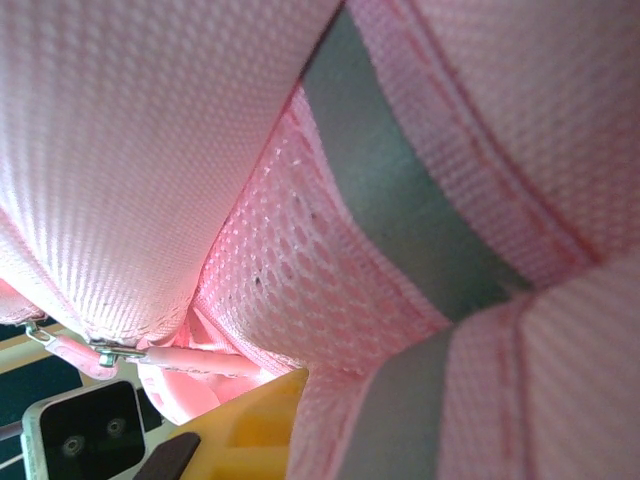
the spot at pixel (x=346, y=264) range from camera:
7.6 cm
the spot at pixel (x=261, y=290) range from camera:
8.9 cm
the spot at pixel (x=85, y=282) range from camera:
9.3 cm
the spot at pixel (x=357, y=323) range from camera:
7.9 cm
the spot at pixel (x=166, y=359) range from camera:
12.5 cm
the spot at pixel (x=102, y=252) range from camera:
8.7 cm
